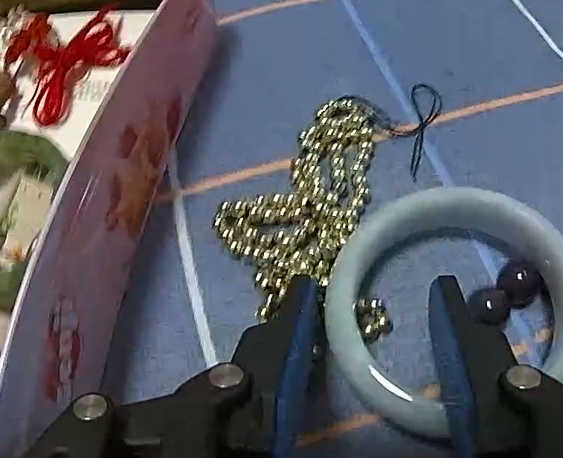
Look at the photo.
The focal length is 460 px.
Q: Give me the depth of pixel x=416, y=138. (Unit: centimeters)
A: 16 centimeters.
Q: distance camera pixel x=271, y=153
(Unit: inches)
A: 6 inches.
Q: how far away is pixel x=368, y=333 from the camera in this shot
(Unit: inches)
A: 5 inches.
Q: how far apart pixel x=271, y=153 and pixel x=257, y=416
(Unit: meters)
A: 0.10 meters.
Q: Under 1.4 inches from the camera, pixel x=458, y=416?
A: Nope.
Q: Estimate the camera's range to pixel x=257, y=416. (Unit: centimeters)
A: 8 centimeters.
